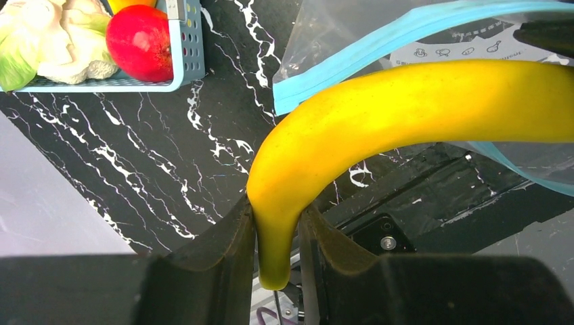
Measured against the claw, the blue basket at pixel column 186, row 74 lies left.
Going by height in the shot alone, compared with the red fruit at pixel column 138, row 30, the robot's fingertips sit lower.
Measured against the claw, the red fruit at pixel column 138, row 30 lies left.
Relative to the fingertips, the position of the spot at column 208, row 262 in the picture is lower.
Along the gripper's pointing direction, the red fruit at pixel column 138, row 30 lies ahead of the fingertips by 19.6 cm.
